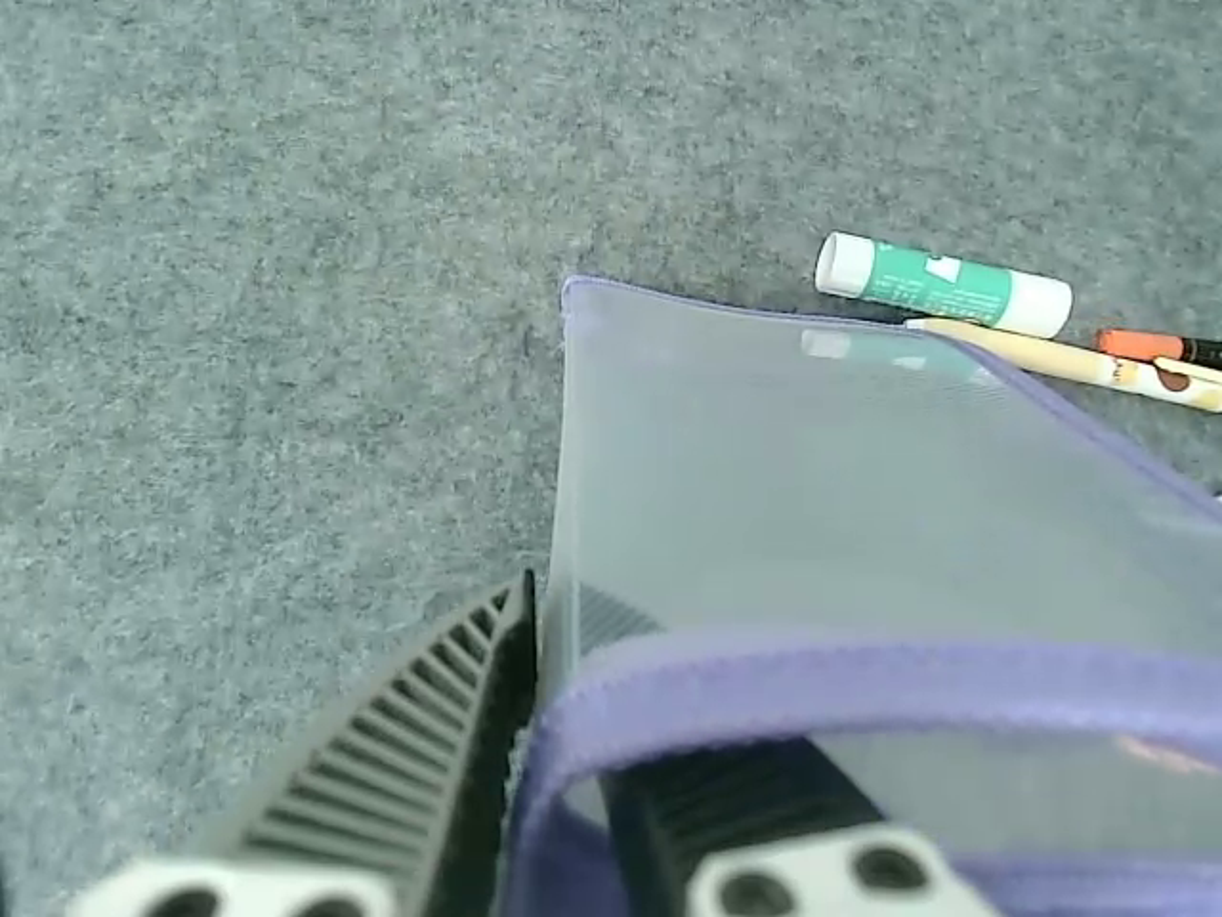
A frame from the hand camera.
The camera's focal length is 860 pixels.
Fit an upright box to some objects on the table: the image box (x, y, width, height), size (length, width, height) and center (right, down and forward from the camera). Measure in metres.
1. green white glue stick: [815, 233, 258, 105], [0.083, 0.019, 0.017], [0.108, -0.055, 0.289] m

